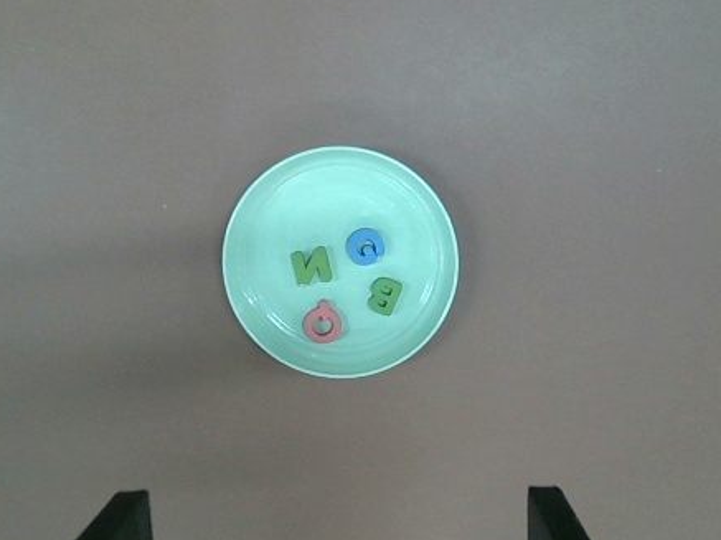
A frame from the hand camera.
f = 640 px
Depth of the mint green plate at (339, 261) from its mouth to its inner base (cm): 1.9 cm
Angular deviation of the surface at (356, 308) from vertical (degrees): 88 degrees
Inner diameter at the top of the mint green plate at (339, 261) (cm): 18.7 cm
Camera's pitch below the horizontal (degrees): 78 degrees
